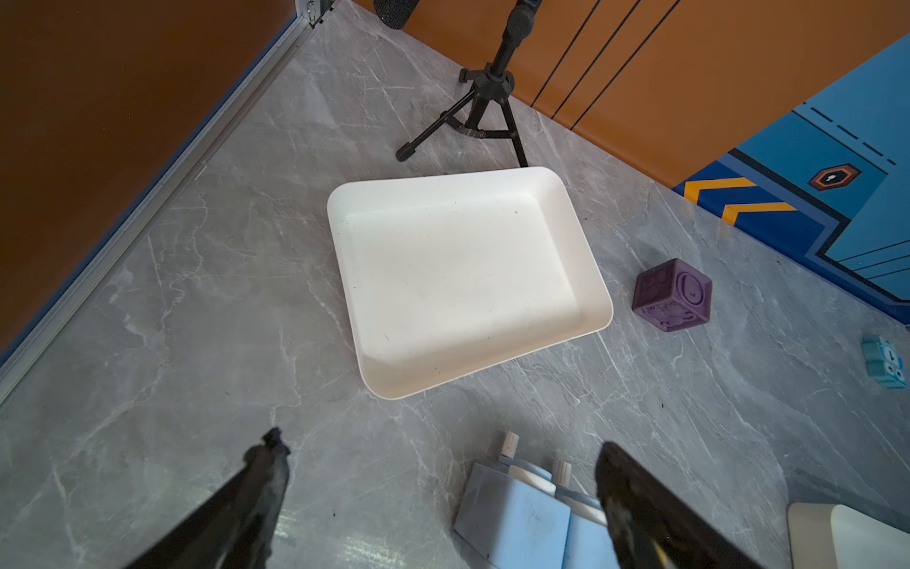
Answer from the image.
(1) Answer right or left: which side of the gripper is the dark purple block at <671, 301> on in the image?
Options: right | left
Solution: right
(2) would moving the white tray at <472, 279> left put more distance between it and the gripper?
Options: No | Yes
Solution: No
(3) After a forward step of 40 cm, would the gripper's fingertips sit beyond the dark purple block at <671, 301>?
Options: Yes | No
Solution: Yes
(4) Is advancing the gripper 10 cm enough to take its fingertips past the white tray at <472, 279>?
Options: No | Yes
Solution: No
